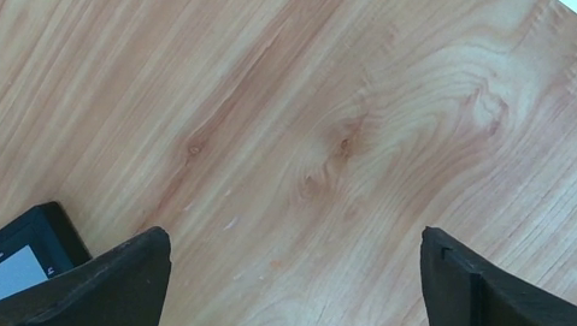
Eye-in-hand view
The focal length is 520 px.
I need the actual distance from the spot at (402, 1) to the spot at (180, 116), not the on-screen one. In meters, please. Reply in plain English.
Measured point to point, the spot at (402, 1) and the spot at (180, 116) are 0.113 m apart.
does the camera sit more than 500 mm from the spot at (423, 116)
no
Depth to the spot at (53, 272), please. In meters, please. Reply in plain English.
The spot at (53, 272) has a depth from the camera of 0.248 m.
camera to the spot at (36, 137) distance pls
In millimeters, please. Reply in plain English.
In this image, the depth of the spot at (36, 137) is roughly 265 mm.
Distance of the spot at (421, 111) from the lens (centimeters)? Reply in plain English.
The distance from the camera to the spot at (421, 111) is 22.1 cm.
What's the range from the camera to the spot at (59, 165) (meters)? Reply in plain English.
The spot at (59, 165) is at a depth of 0.263 m.
